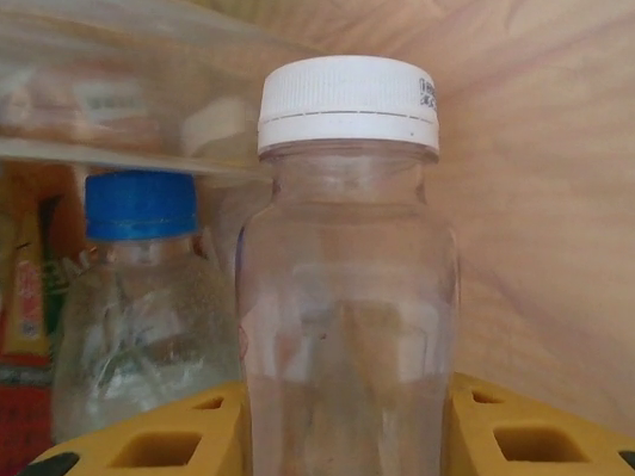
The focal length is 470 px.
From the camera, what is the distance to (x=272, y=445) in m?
0.073

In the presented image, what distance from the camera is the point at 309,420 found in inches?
2.81

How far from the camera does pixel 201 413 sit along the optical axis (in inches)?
3.04

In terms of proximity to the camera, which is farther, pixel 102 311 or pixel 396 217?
pixel 102 311

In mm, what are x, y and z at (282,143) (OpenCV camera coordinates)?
(-6, -16, 81)

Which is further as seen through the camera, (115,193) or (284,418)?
(115,193)

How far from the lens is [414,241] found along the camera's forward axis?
3.06 inches

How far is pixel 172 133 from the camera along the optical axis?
0.388ft

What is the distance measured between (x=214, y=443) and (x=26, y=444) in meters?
0.076

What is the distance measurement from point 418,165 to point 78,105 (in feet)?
0.238

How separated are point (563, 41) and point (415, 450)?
71 millimetres

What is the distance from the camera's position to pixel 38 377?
0.411 feet

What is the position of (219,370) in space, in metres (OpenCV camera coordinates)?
(-0.027, 0.037, 0.133)

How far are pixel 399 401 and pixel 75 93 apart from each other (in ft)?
0.290

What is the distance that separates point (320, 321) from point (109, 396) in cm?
7.8

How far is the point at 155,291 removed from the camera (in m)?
0.130

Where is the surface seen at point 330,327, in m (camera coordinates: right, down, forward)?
(0.002, 0.014, 0.073)

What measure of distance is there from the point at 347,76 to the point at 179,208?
0.072m

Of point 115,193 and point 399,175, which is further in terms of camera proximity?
point 115,193

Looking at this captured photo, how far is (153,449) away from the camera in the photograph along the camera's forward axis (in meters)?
0.074

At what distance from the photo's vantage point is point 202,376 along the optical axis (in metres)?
0.130
